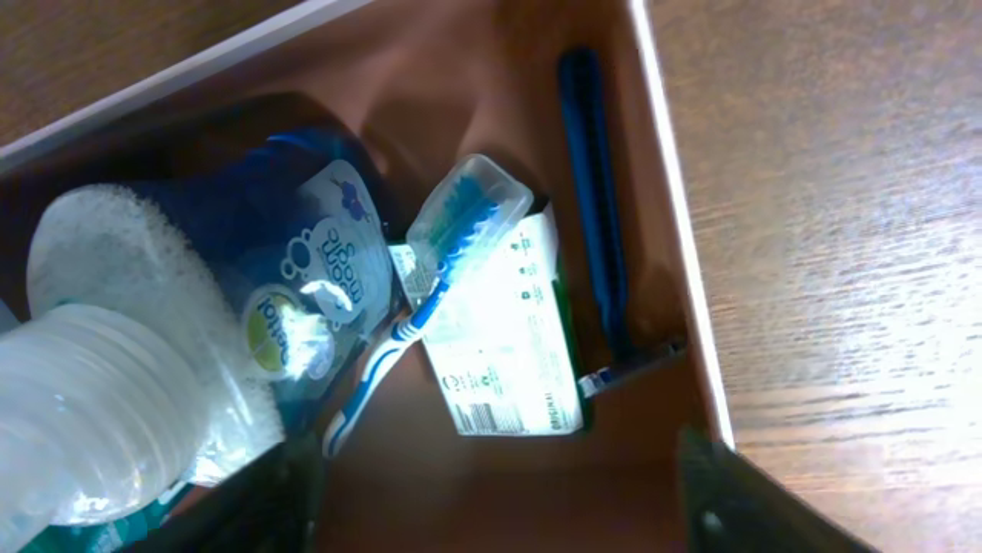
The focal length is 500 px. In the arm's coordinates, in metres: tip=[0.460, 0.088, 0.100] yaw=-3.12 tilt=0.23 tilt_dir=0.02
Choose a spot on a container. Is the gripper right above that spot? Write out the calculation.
Container: pixel (431, 69)
Spot straight below the gripper: (541, 282)
Gap right in the picture ≈ -0.044 m
Gap up in the picture ≈ 0.064 m
Picture right, in the arm's axes = (cos(yaw), sin(yaw)) = (cos(-3.12), sin(-3.12)) = (-1.000, -0.022)
Picture up, in the arm's axes = (-sin(yaw), cos(yaw)) = (0.022, -1.000)
Move = gap right * picture right + gap up * picture up = -0.044 * (-1.000, -0.022) + 0.064 * (0.022, -1.000) = (0.045, -0.063) m
New position = tip + move = (0.460, 0.088) + (0.045, -0.063) = (0.505, 0.025) m
Distance to move = sqrt(0.045^2 + (-0.063)^2) = 0.077 m
Lined up (within 0.02 m)? 0.077 >= 0.02, so no
